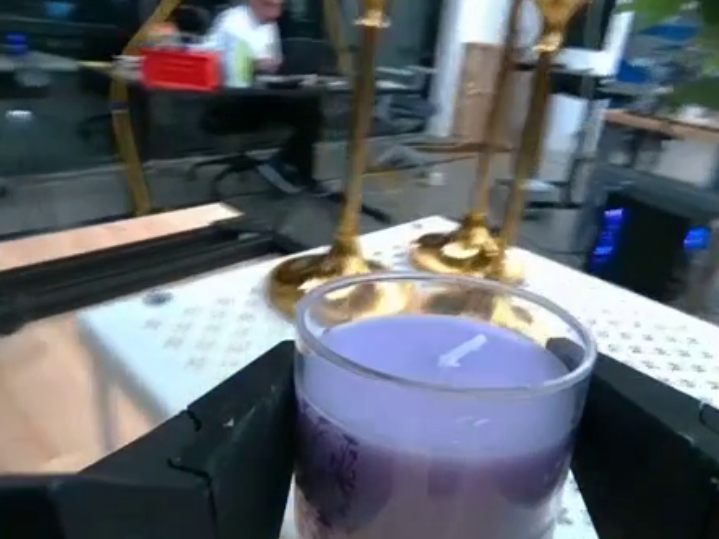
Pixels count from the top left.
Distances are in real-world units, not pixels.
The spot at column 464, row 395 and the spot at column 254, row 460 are 3.1 cm apart.
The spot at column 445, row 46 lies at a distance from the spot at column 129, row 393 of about 503.7 cm.
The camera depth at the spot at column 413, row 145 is 456.6 cm.
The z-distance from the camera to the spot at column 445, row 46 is 470.3 cm.
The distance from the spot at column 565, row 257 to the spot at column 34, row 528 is 320.7 cm.
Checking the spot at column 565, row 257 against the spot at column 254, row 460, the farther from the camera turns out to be the spot at column 565, row 257.
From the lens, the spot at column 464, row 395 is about 7.3 cm away.
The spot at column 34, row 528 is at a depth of 3.6 cm.
